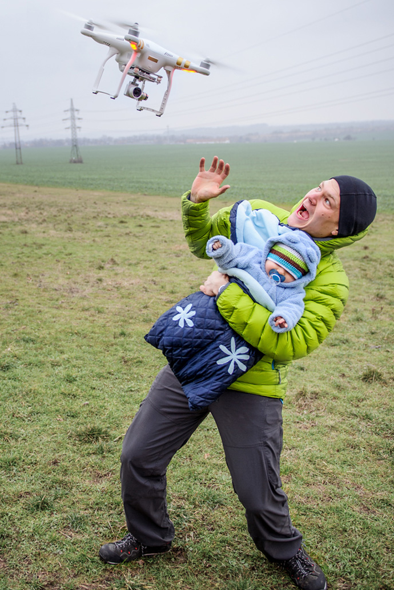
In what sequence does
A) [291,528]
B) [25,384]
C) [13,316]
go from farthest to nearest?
[13,316], [25,384], [291,528]

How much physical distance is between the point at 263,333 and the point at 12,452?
2640 mm

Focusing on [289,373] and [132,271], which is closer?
[289,373]

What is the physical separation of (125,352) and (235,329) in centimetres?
385

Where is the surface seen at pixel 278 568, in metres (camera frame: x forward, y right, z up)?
(2.87, 0.49, -1.63)

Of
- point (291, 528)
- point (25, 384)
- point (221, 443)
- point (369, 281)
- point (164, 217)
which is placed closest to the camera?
point (291, 528)

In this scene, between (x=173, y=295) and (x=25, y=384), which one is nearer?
(x=25, y=384)

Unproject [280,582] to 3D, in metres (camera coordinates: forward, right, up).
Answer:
(2.78, 0.48, -1.66)

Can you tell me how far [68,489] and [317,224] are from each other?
2.59 m

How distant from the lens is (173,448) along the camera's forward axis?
2.69 meters

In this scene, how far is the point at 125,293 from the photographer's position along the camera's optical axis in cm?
827

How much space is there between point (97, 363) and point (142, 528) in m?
3.01

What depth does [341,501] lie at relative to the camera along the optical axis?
3.50 meters

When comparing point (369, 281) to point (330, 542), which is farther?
point (369, 281)

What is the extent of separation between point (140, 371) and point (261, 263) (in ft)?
11.2

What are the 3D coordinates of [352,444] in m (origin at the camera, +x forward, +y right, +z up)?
(4.23, 1.36, -1.31)

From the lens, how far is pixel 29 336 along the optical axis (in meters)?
6.29

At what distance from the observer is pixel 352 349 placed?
6298mm

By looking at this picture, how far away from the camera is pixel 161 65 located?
2.85 m

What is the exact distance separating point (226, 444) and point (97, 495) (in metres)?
1.43

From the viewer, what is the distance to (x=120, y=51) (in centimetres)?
288

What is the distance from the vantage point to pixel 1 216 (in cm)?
1560

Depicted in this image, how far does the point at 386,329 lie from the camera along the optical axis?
6954 mm
